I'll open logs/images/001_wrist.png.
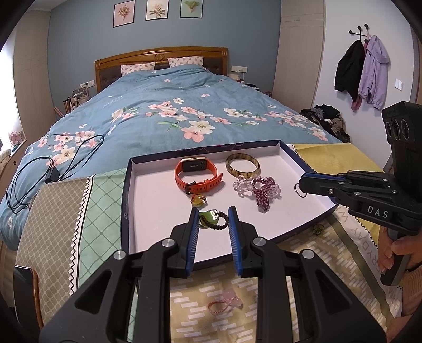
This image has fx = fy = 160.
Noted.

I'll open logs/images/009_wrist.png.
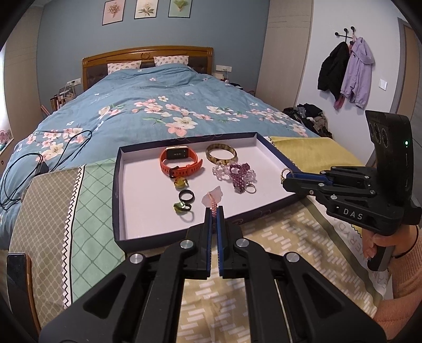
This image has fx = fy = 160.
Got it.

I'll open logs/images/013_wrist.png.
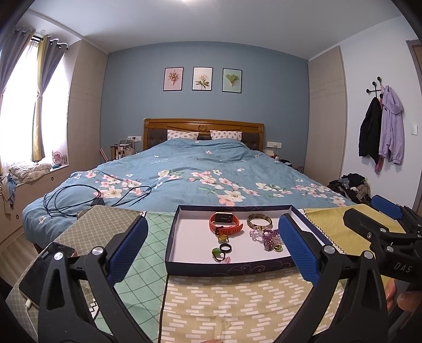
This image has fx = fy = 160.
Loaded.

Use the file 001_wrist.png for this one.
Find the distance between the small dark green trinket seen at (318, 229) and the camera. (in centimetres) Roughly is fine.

19

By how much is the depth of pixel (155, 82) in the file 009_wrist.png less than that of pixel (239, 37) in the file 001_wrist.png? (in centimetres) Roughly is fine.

47

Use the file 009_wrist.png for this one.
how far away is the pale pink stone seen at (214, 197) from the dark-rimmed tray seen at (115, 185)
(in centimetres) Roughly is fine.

15

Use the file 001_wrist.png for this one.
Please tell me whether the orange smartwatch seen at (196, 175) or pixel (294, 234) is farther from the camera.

orange smartwatch seen at (196, 175)

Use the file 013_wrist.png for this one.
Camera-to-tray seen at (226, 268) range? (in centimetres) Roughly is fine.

21

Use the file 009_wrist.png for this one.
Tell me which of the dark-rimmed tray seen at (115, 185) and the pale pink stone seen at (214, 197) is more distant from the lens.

dark-rimmed tray

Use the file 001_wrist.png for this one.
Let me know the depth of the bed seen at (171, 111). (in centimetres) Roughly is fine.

63

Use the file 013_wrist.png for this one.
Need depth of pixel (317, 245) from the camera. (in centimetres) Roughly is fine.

7

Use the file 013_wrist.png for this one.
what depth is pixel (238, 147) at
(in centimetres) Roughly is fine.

201

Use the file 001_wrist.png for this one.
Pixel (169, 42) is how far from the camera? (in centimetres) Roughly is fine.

158

